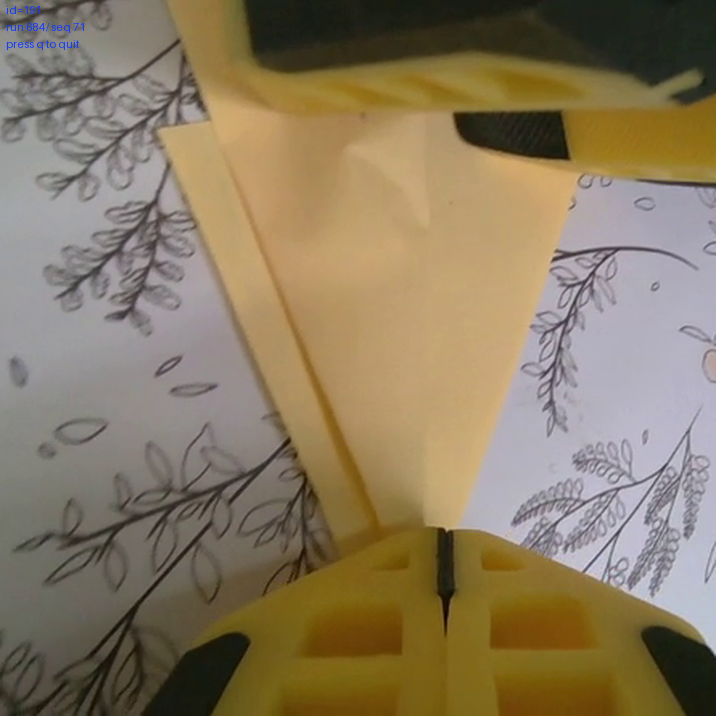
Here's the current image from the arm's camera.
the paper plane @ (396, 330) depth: 0.102 m.
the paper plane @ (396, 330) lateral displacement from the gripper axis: Left 0.008 m.
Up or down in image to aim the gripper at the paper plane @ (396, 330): Up.
